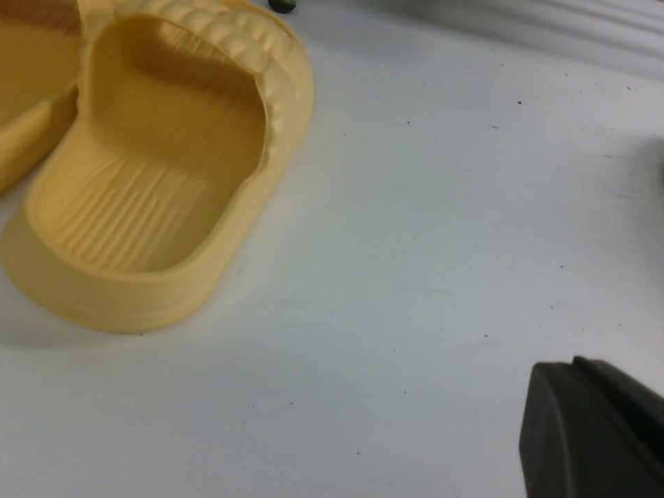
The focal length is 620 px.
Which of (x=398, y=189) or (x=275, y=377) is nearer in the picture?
(x=275, y=377)

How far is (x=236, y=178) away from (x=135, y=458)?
13.8cm

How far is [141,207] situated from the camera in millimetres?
268

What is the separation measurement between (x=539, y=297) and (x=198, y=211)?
167 mm

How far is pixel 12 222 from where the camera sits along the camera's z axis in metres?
0.23

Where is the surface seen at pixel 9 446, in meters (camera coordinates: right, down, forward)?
(-0.103, 0.063, 0.199)

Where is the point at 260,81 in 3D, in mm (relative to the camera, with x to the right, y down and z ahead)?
(-32, -75, 280)

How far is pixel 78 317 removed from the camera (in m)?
0.22

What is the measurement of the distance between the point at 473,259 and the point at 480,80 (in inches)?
7.61

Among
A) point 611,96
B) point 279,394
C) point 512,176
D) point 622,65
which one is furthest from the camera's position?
point 622,65

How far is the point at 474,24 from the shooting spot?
0.52 meters

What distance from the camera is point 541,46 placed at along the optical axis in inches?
20.49

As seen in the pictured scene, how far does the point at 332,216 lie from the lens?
313 mm

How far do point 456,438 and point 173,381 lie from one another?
108mm

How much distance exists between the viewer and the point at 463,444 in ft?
0.78

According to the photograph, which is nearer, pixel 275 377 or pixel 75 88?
pixel 275 377

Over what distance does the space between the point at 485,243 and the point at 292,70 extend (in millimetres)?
135

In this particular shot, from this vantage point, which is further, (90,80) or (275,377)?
(90,80)

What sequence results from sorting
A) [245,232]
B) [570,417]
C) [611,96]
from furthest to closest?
[611,96]
[245,232]
[570,417]

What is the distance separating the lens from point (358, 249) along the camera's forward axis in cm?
30.0

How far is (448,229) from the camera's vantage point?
0.33 m

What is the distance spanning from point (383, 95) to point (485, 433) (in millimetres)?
241

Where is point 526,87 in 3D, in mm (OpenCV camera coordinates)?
(143, -119, 463)
